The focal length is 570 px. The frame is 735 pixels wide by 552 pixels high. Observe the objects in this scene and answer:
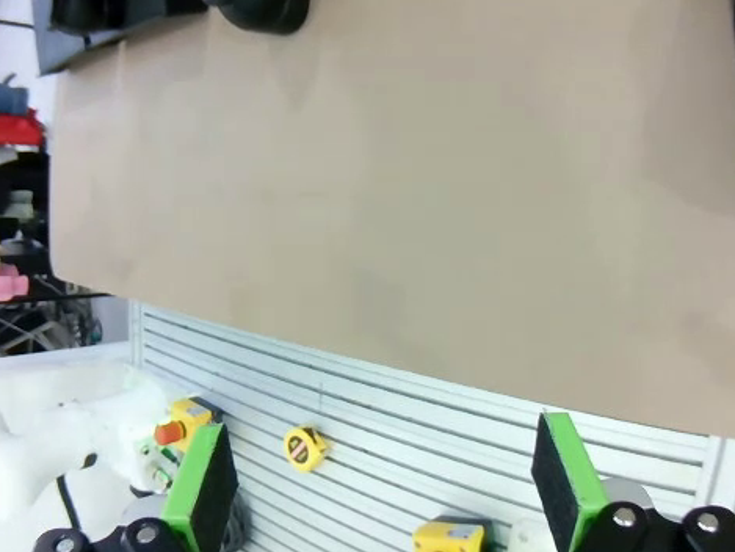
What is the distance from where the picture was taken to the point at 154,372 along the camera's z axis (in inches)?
39.98

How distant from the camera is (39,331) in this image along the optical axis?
340.8cm

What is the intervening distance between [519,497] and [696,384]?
0.950 feet

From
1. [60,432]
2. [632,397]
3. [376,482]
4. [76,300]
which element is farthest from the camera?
[76,300]

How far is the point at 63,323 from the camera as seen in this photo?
3.300 metres

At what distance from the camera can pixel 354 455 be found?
71.4 cm

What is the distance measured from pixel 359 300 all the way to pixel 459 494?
0.902 ft

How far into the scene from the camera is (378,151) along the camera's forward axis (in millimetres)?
485

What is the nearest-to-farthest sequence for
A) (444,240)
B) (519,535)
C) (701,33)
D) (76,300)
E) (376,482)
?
(701,33), (444,240), (519,535), (376,482), (76,300)

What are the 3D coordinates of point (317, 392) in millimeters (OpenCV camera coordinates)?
(-67, 156, 748)

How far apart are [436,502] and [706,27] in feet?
1.854

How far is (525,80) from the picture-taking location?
1.297 feet

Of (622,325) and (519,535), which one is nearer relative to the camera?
(622,325)

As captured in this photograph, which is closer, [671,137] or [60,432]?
[671,137]

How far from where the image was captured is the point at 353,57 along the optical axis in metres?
0.494

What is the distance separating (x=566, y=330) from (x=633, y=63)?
0.641ft

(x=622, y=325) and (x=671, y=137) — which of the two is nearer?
(x=671, y=137)

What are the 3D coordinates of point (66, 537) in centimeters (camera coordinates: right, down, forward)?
(-5.8, 5.0, 9.0)

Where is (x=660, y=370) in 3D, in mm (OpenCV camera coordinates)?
(200, 66, 350)

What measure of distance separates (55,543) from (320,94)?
488mm

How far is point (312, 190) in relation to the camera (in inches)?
21.19

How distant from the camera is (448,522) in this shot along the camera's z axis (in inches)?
23.42

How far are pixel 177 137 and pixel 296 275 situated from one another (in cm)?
27.0
